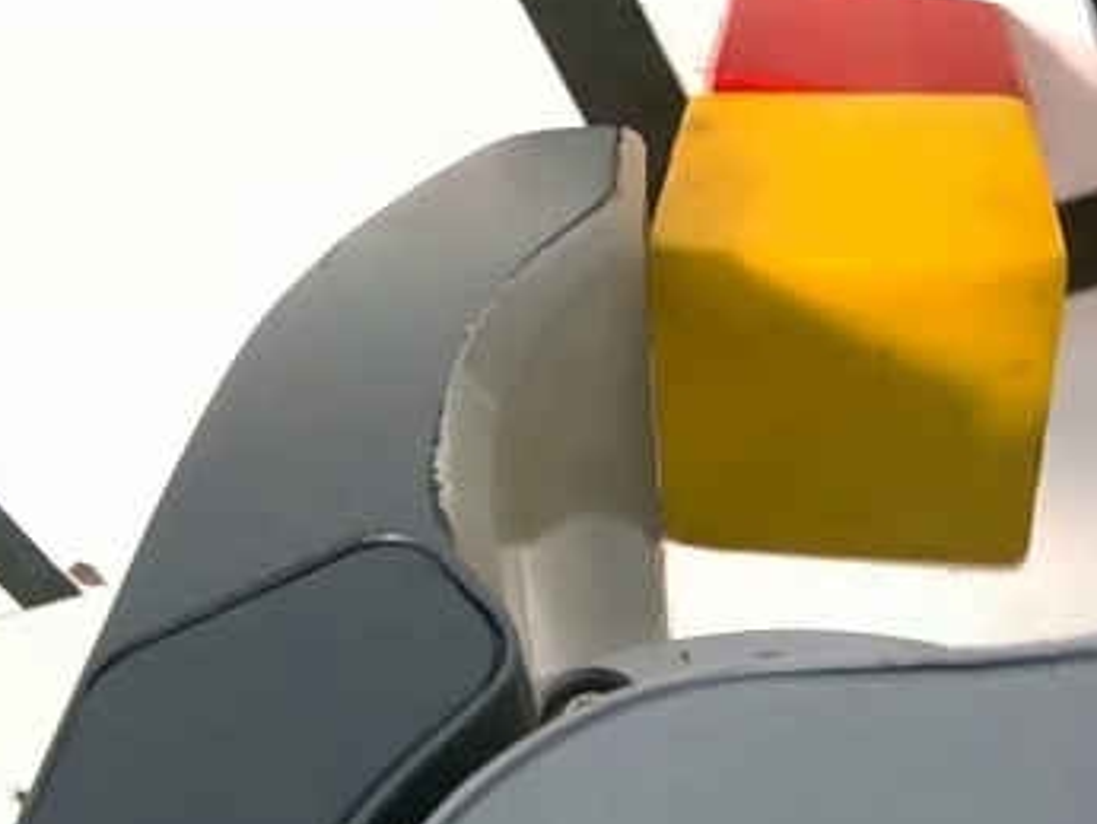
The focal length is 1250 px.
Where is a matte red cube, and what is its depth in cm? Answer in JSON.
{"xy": [793, 33], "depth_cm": 16.7}
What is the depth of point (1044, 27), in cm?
18.4
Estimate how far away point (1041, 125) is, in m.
0.192
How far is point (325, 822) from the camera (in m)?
0.060
